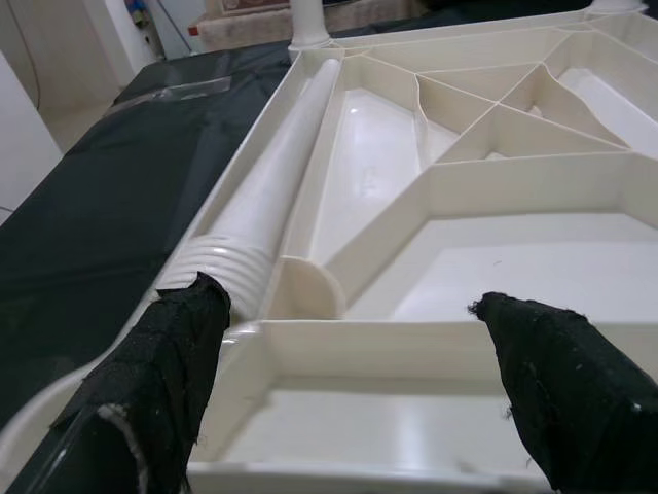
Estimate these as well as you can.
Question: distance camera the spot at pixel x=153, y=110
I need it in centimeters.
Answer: 48.2 cm

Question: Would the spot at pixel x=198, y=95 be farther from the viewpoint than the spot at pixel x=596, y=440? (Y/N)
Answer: Y

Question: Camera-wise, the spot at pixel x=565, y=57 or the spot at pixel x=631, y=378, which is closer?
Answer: The spot at pixel x=631, y=378

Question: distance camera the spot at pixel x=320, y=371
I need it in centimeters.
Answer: 15.7 cm

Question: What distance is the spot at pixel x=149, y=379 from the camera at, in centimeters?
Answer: 6.3 cm

